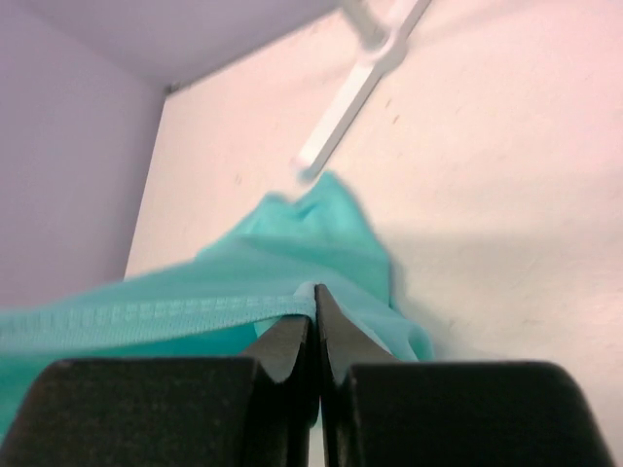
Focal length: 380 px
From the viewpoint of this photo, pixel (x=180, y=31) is 69.2 centimeters away.
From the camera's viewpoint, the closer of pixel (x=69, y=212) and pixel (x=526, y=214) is pixel (x=526, y=214).
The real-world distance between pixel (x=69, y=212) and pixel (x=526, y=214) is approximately 76.2 centimeters.
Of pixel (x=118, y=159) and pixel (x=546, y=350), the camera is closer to pixel (x=546, y=350).
